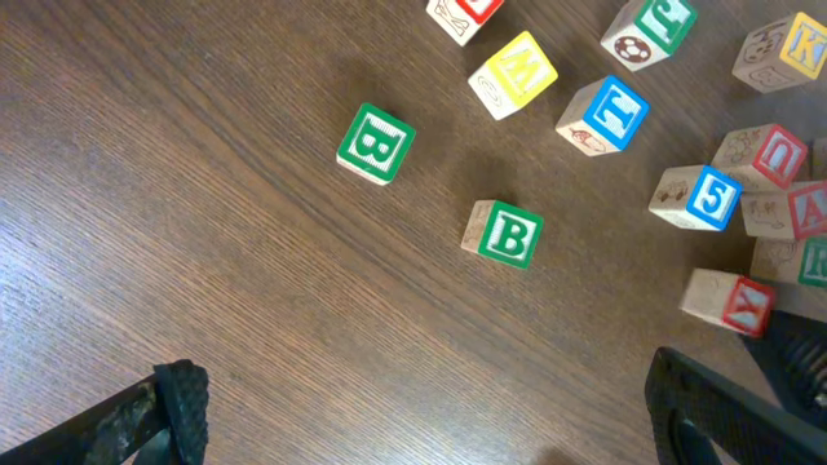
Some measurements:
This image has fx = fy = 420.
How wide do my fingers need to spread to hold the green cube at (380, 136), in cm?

3.0 cm

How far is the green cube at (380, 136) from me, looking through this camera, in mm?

207 mm

